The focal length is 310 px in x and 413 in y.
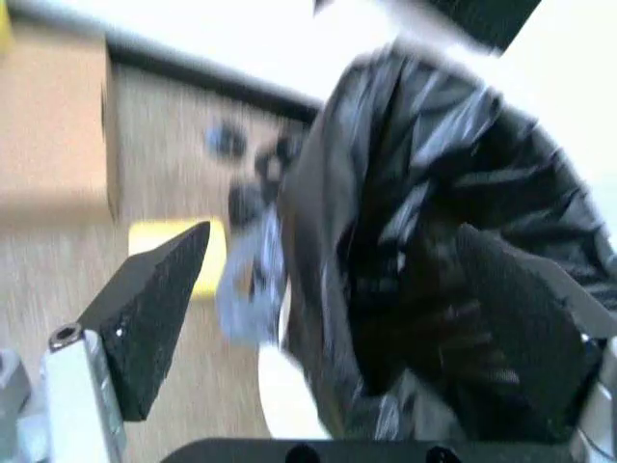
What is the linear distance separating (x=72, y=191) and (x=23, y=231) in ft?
0.231

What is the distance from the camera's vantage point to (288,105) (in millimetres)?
537

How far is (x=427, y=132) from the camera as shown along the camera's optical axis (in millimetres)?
247

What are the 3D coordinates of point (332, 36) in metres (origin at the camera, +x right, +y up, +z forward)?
(0.038, 0.219, 0.462)

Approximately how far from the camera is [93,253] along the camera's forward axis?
0.375m

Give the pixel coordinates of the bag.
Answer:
(435,251)

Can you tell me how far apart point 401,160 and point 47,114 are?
15.93 inches

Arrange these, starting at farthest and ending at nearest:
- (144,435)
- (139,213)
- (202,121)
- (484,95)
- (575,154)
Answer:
(575,154), (202,121), (139,213), (144,435), (484,95)

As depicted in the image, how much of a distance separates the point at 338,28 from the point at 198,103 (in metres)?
0.241

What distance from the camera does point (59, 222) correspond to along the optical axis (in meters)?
0.355

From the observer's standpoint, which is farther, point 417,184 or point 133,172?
point 133,172

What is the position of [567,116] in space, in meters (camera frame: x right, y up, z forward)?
(0.472, 0.159, 0.562)

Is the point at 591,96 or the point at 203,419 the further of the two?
the point at 591,96

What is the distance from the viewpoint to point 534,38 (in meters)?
0.460

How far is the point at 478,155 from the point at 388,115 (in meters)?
0.087

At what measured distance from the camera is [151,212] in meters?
0.417

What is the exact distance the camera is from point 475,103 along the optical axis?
0.802ft

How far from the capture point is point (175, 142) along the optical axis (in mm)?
470
